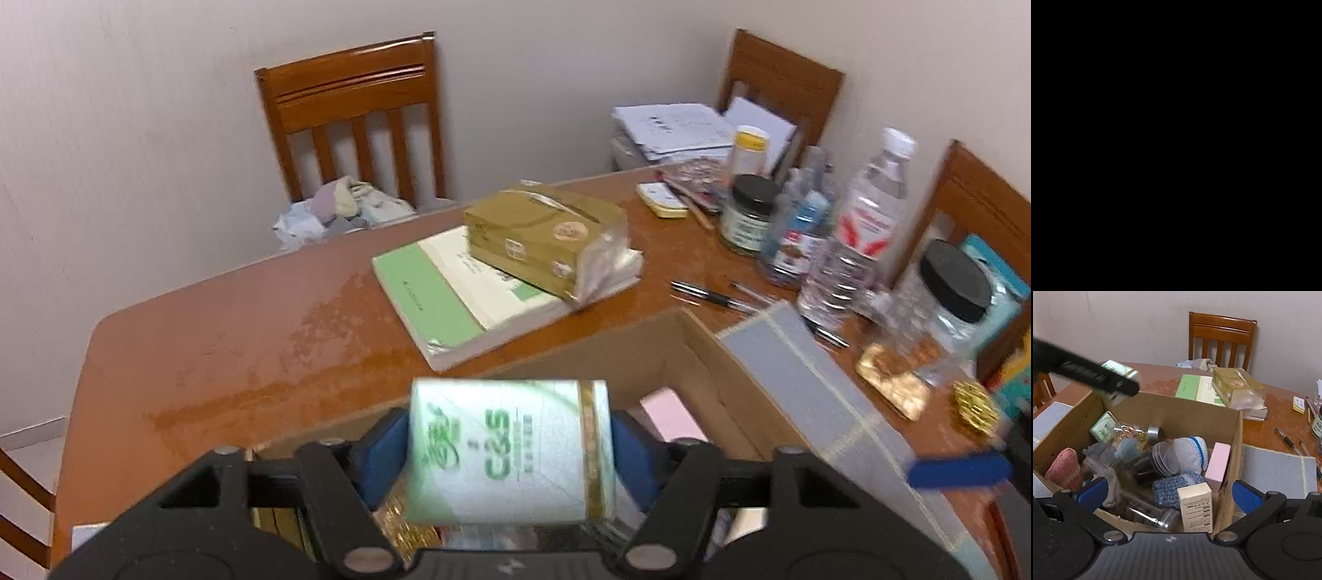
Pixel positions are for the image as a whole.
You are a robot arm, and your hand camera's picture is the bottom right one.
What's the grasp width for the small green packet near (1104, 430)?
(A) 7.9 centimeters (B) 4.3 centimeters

(B) 4.3 centimeters

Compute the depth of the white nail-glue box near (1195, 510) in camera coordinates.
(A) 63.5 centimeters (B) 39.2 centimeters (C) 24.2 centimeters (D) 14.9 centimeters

(C) 24.2 centimeters

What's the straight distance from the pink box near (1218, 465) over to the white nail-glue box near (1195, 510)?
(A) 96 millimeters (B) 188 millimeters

(A) 96 millimeters

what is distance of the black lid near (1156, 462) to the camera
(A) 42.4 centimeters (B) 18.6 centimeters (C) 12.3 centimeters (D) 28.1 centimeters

(D) 28.1 centimeters

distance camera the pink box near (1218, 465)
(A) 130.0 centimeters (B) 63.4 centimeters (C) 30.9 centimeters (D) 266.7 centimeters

(C) 30.9 centimeters

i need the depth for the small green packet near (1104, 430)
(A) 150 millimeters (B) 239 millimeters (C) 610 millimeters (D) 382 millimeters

(D) 382 millimeters

